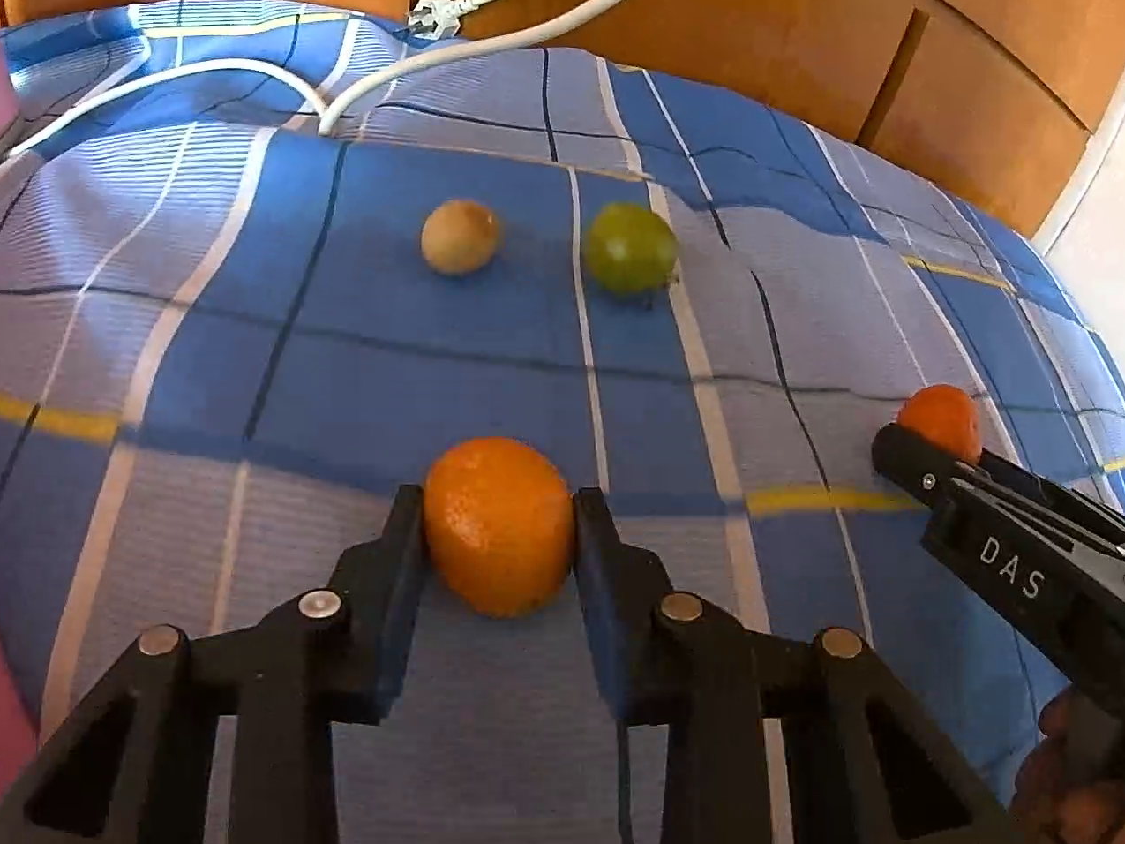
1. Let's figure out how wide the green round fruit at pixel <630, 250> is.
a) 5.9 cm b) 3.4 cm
b)
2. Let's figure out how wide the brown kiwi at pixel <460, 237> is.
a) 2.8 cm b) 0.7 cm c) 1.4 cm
a)
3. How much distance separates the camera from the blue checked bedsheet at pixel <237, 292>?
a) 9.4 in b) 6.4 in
b)
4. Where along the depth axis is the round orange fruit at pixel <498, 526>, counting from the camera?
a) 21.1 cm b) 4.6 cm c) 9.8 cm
c)
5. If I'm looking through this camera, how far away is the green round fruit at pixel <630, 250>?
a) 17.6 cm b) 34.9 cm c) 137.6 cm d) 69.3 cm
a)
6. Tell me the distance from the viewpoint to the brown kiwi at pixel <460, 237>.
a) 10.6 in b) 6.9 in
b)
